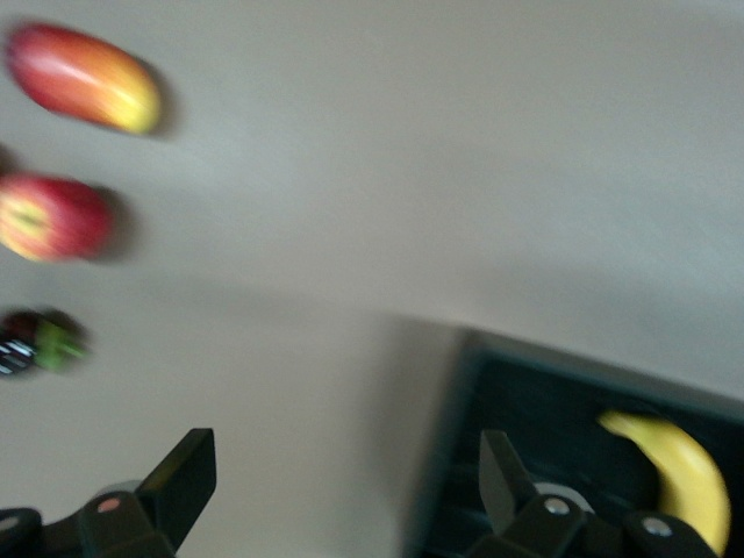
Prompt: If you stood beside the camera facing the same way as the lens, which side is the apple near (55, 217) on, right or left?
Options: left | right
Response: left

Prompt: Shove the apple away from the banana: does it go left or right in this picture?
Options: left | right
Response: left

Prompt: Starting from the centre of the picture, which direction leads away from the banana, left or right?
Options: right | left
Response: left

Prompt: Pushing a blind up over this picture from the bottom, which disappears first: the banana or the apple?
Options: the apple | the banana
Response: the banana

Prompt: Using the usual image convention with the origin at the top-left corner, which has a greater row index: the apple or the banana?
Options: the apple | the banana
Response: the banana

